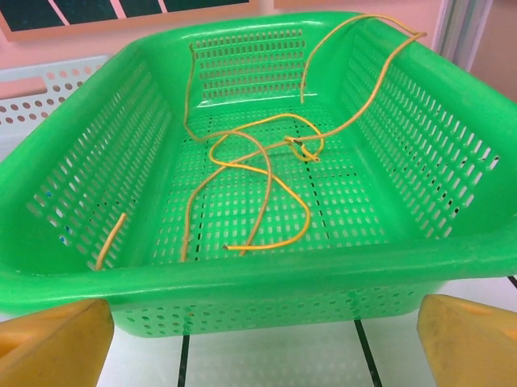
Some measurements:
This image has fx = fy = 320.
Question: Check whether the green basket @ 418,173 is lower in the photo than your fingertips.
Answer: no

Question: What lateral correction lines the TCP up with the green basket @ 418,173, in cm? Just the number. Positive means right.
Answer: 10.6

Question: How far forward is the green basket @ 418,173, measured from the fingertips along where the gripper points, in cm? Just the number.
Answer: 13.2

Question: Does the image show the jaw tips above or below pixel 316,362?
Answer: above

